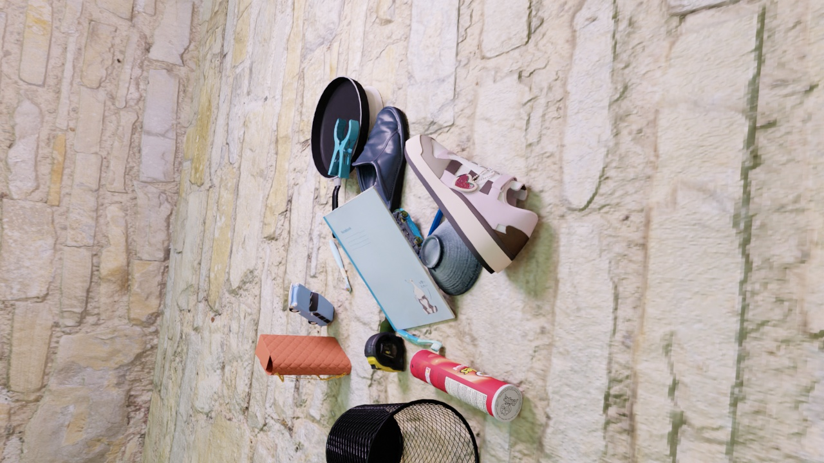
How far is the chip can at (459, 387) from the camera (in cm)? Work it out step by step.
Edges: (412, 356), (520, 410)
True span across the view: about 18.4 cm
Span in pixels = sqrt((520 - 412)^2 + (410 - 356)^2) = 121 px
Focal length: about 590 px
Distance from the camera = focal length * true span / span in pixels = 590 * 18.4 / 121 = 89.7 cm
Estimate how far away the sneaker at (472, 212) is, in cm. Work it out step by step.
Edges: (413, 136), (510, 264)
True span across the view: about 24.5 cm
Span in pixels = sqrt((510 - 413)^2 + (264 - 136)^2) = 161 px
Distance from the camera = focal length * true span / span in pixels = 590 * 24.5 / 161 = 89.8 cm
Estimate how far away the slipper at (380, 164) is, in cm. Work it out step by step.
Edges: (401, 110), (388, 208)
True span across the view: about 19.6 cm
Span in pixels = sqrt((401 - 388)^2 + (208 - 110)^2) = 99 px
Distance from the camera = focal length * true span / span in pixels = 590 * 19.6 / 99 = 116.8 cm
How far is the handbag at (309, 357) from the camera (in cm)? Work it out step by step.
Edges: (256, 356), (349, 359)
True span across the view: about 19.3 cm
Span in pixels = sqrt((349 - 256)^2 + (359 - 356)^2) = 93 px
Distance from the camera = focal length * true span / span in pixels = 590 * 19.3 / 93 = 122.4 cm
